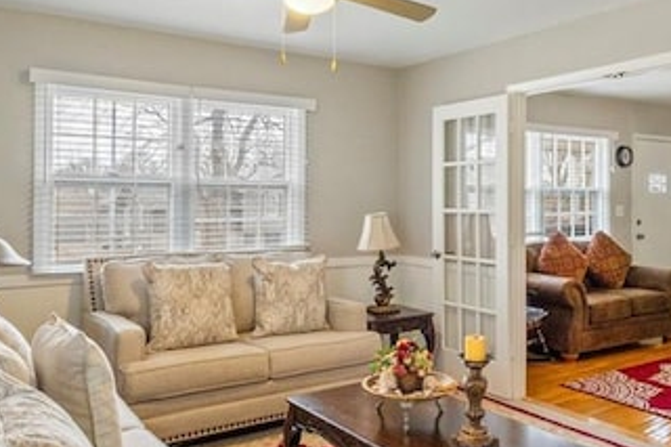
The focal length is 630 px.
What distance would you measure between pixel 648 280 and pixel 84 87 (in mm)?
4955

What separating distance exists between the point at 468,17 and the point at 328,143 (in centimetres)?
163

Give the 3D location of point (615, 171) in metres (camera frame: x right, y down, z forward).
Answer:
(3.15, -0.59, 6.85)

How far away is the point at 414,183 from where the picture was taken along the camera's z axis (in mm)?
5221

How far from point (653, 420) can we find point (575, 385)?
2.59ft

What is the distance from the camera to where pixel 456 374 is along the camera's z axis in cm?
485

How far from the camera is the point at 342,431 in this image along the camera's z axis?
8.23ft

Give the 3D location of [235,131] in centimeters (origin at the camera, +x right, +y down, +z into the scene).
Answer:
(-71, -68, 467)

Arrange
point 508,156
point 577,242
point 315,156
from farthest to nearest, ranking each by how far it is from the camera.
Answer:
1. point 577,242
2. point 315,156
3. point 508,156

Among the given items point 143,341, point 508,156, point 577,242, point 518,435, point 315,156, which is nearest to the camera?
point 518,435

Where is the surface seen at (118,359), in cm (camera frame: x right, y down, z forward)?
(-110, 69, 340)

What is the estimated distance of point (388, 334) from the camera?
177 inches

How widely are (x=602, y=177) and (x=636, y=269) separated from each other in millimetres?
1349

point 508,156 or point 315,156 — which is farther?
point 315,156

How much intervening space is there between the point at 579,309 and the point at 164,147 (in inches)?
135

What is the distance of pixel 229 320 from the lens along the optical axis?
391 cm

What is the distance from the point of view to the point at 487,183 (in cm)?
442

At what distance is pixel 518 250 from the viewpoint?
4.28 meters

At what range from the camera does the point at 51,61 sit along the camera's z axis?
4042 millimetres

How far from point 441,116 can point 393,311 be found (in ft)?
4.99

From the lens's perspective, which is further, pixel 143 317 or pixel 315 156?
pixel 315 156

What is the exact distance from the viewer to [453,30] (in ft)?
13.5

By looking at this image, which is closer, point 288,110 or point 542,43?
point 542,43
